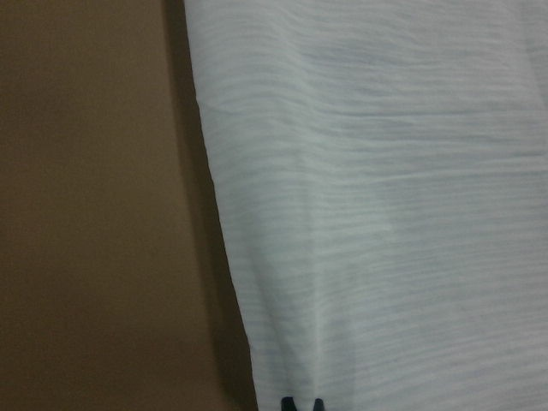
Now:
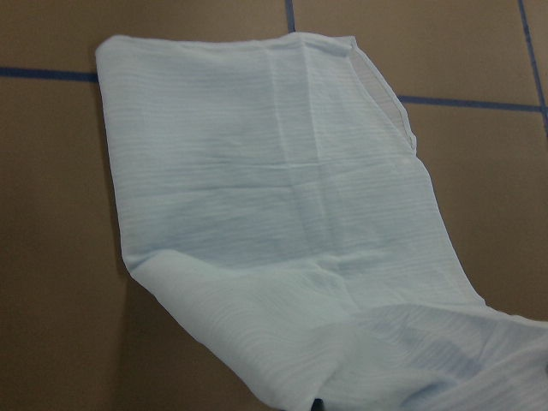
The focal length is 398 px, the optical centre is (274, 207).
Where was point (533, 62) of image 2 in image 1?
out of view
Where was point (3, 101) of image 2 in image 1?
out of view
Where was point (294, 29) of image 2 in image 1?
out of view
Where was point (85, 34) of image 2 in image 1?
out of view
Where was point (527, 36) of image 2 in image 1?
out of view
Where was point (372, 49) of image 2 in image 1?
out of view
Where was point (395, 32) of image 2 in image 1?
out of view
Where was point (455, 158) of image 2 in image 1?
out of view
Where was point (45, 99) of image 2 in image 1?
out of view
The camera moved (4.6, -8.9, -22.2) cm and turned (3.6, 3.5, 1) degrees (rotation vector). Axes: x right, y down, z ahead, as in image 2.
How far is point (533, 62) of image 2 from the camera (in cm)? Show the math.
In image 1: out of view, so can't triangulate
Estimated depth ≈ 60.5 cm
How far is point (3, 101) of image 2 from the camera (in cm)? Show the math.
In image 1: out of view, so can't triangulate
Estimated depth ≈ 38.3 cm
